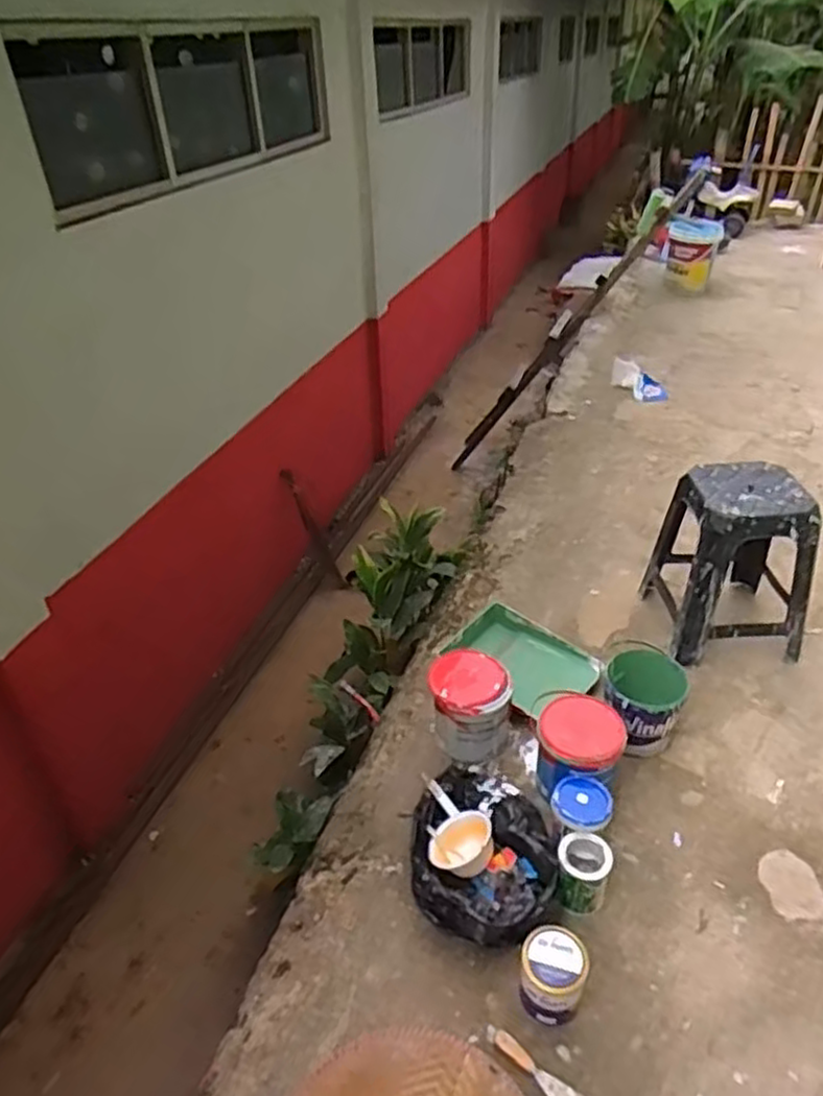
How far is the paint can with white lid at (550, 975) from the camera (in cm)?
128.6
